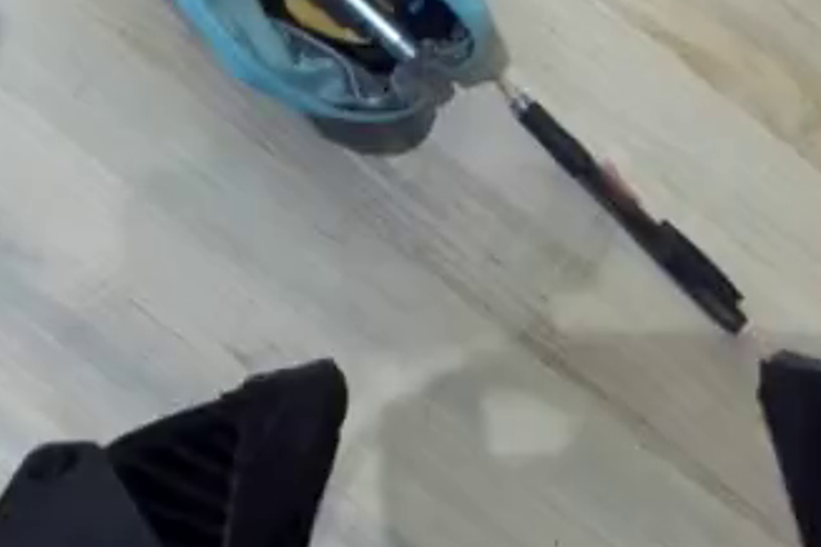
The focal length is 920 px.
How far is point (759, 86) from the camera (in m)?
0.388
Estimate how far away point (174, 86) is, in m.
0.379
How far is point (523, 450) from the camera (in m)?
0.384
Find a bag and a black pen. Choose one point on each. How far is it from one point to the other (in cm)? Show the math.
Bag: pixel (370, 104), depth ≈ 32.7 cm
Black pen: pixel (699, 277), depth ≈ 38.2 cm
Offset in the image plane ≈ 13.9 cm
Depth offset = 38.2 - 32.7 = 5.5 cm
Total distance = √(offset in the image plane² + depth offset²) = √(13.9² + 5.5²) = 14.9 cm
